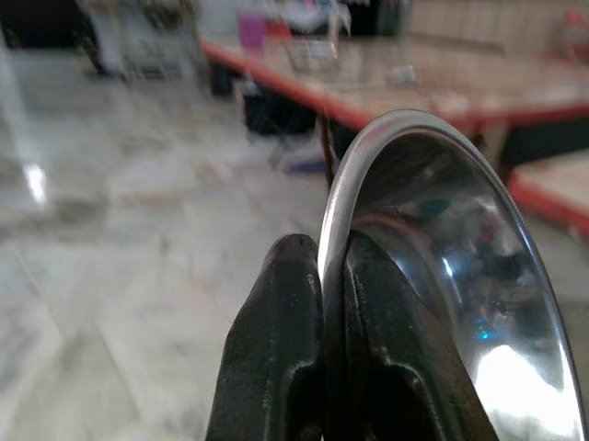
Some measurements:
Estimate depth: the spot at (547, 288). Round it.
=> 7 inches.
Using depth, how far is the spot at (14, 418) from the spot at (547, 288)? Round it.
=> 43 inches.
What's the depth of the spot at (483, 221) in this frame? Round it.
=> 7 inches.
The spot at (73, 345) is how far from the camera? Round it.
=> 40 inches.
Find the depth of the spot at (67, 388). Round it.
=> 36 inches.
